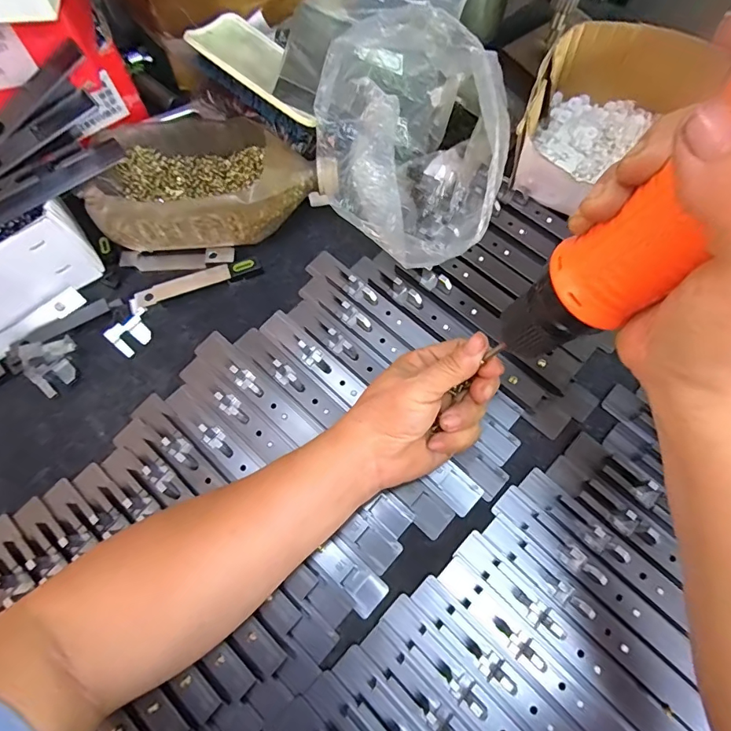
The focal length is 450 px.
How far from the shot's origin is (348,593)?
30.3 cm

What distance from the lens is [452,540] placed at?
316mm

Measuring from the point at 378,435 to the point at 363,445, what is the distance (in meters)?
0.011

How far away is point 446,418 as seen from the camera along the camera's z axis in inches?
11.08

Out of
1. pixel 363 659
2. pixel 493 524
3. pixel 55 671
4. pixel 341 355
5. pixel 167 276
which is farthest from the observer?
pixel 167 276

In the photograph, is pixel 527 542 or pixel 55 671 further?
pixel 527 542

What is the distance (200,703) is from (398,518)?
161mm

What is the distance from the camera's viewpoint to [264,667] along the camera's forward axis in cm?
27.8

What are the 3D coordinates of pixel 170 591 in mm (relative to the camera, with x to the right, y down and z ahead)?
(-102, 118, 236)

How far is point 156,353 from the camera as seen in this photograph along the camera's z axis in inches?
14.77

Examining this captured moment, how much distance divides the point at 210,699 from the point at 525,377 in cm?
29.8

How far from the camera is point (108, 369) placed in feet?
1.217

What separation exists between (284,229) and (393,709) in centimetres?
37.4

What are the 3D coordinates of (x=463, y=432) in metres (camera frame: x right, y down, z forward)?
(0.062, 0.043, 0.287)

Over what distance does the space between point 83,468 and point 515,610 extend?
322 millimetres

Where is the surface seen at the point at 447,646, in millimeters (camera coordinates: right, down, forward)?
(52, 178, 286)

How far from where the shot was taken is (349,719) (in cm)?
27.2

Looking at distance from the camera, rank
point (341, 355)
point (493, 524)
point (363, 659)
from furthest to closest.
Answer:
point (341, 355) > point (493, 524) > point (363, 659)

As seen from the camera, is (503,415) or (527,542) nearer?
(527,542)

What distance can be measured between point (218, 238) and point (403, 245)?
0.540 feet

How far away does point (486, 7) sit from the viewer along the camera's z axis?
0.459 metres

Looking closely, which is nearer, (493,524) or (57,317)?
(493,524)

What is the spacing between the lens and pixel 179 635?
237 millimetres
